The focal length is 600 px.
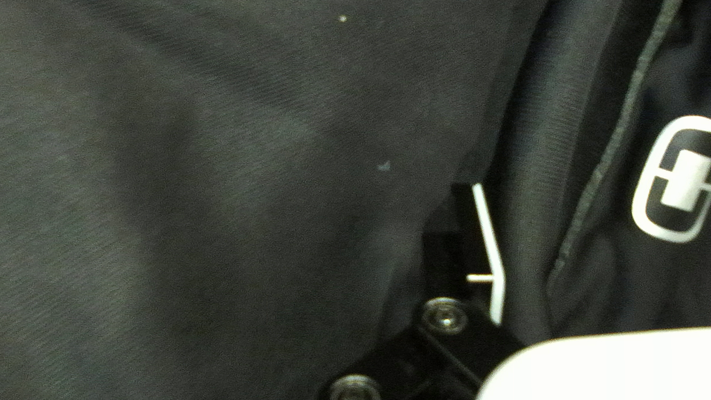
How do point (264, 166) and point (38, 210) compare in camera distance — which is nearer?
point (38, 210)

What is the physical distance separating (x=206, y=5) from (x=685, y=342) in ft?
0.356

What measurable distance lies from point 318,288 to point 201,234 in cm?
3.5

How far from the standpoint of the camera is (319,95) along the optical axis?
0.145 metres

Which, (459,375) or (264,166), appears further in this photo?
(264,166)

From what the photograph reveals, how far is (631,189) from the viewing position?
0.194 metres

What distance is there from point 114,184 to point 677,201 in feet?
0.556

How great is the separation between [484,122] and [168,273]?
0.093 m

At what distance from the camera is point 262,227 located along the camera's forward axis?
0.145m

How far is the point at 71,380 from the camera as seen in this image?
4.83 inches

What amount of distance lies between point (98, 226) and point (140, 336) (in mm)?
25

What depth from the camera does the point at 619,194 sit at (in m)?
0.197

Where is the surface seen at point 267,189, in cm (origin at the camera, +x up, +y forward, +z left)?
(0.2, 14.4, 2.0)

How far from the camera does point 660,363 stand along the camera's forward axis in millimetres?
74

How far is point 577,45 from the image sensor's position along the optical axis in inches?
6.33

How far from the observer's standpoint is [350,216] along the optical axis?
0.512 ft

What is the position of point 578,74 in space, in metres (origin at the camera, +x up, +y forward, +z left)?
(0.034, 0.161, -0.061)

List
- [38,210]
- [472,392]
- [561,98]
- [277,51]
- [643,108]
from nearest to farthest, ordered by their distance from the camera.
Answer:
[472,392] → [38,210] → [277,51] → [561,98] → [643,108]

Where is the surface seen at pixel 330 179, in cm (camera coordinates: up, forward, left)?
(0.5, 15.1, 0.6)

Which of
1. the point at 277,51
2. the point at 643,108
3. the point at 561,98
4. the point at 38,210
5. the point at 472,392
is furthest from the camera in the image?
the point at 643,108

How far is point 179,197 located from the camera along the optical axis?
5.21 inches

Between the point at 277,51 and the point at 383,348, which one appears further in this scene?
the point at 277,51

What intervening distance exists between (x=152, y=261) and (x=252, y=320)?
0.029 m
